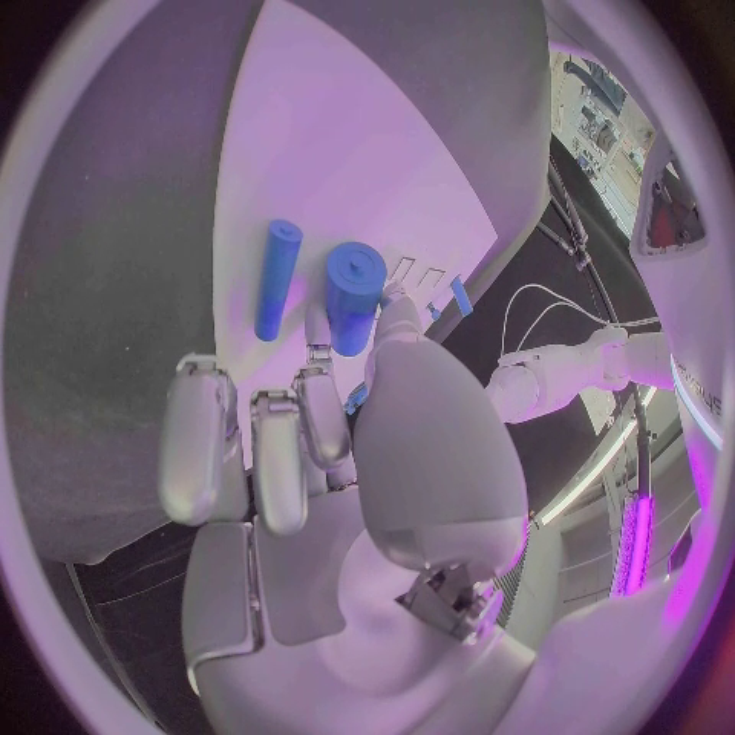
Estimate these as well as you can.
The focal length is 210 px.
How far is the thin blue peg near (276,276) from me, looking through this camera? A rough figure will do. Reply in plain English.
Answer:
76 millimetres, roughly.
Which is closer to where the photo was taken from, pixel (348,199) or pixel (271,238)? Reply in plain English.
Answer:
Should be pixel (271,238).
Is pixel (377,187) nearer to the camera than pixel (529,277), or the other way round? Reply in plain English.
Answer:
Pretty sure it's pixel (377,187).
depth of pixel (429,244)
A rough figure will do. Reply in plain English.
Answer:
The depth is 162 millimetres.
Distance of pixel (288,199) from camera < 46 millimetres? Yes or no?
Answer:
No.
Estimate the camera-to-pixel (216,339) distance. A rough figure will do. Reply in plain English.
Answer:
About 94 millimetres from the camera.
